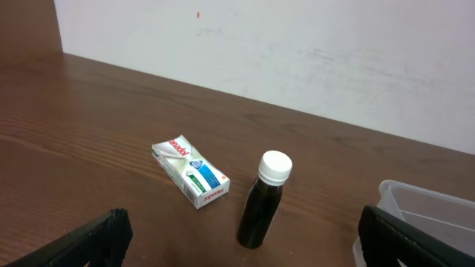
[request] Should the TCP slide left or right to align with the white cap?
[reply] Right
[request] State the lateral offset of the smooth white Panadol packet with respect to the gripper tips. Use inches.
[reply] 1.8 inches to the left
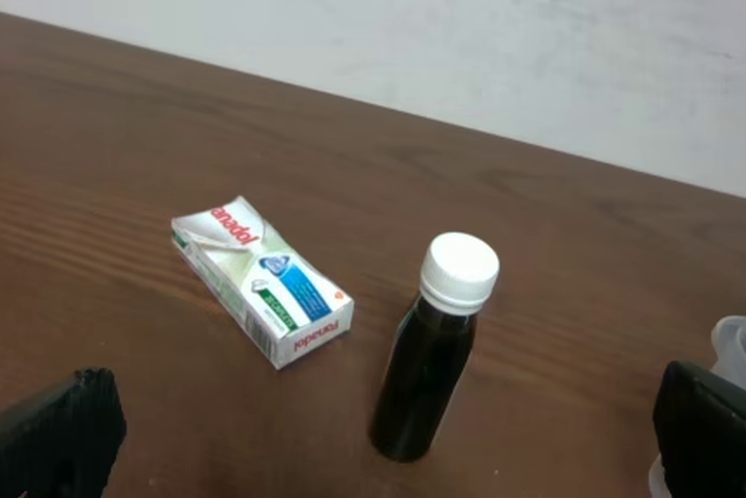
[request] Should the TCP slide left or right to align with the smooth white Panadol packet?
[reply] Left
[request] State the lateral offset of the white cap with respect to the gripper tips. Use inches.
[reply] 1.4 inches to the right
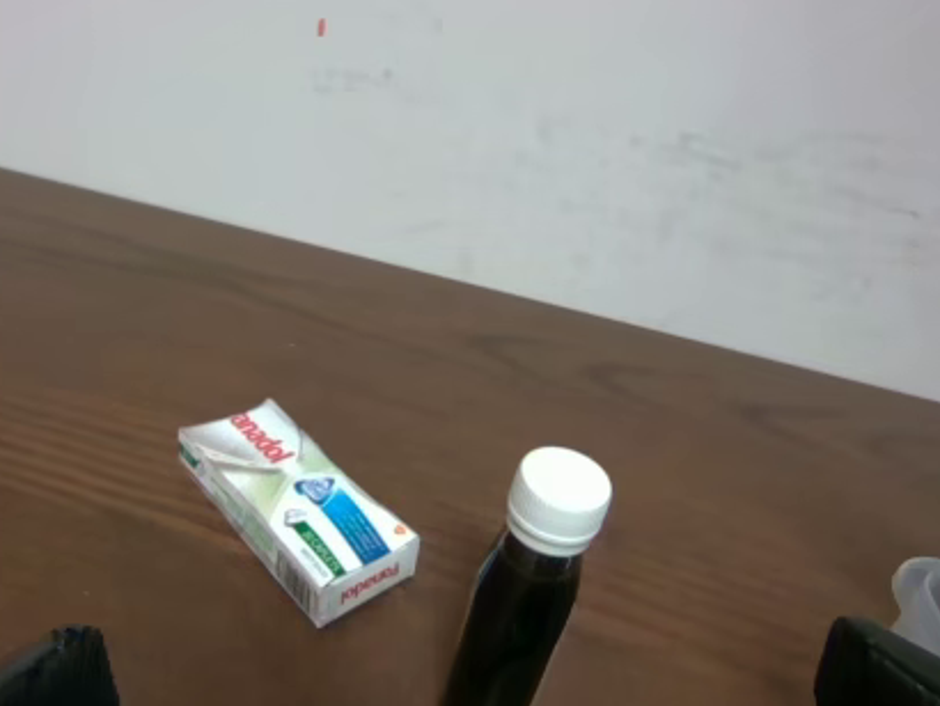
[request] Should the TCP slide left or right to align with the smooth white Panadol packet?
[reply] Left
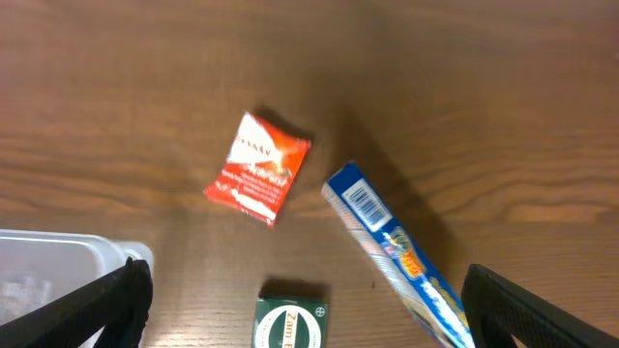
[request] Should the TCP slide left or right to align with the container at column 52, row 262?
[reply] Left
